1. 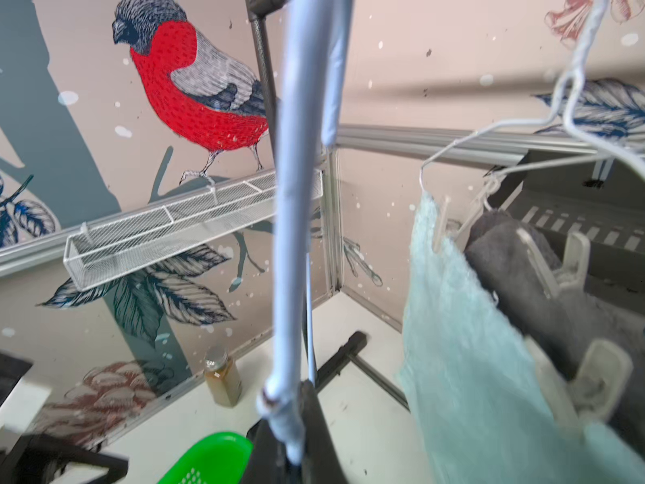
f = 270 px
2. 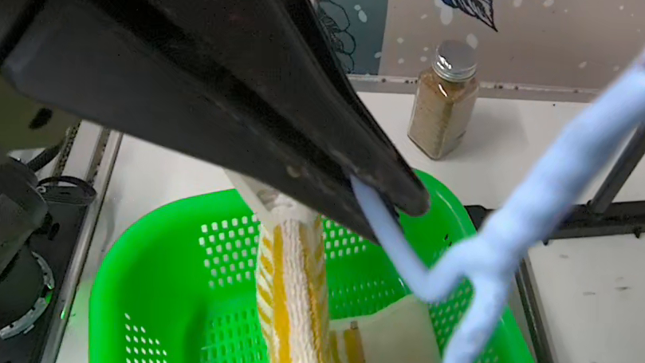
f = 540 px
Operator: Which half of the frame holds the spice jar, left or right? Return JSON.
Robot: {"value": "right"}
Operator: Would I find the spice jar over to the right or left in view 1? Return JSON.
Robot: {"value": "left"}
